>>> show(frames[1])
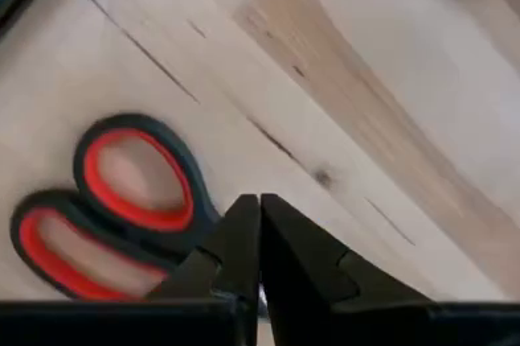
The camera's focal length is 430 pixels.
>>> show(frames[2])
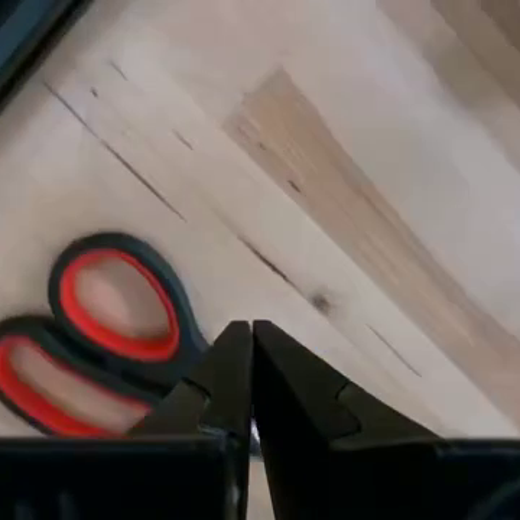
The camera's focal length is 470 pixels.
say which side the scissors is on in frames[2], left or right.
left
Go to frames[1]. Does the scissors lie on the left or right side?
left
